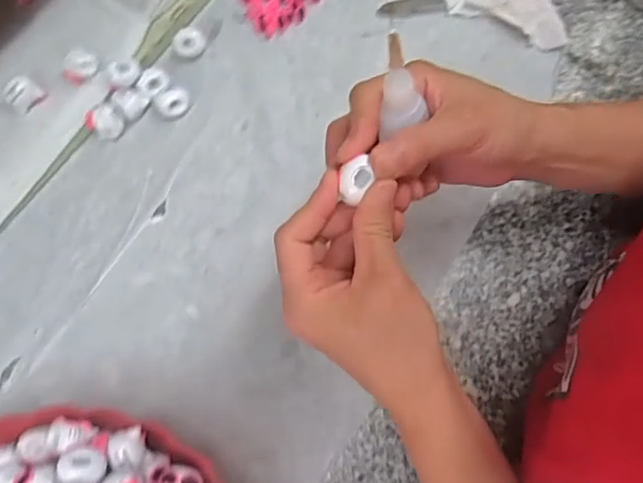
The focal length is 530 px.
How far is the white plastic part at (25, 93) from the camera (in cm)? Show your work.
Opposite edges: (9, 81), (36, 107)
True span: about 2.7 cm
Span in pixels = sqrt((36 - 9)^2 + (107 - 81)^2) = 37 px
Distance from the camera = focal length * true span / span in pixels = 530 * 2.7 / 37 = 38.7 cm
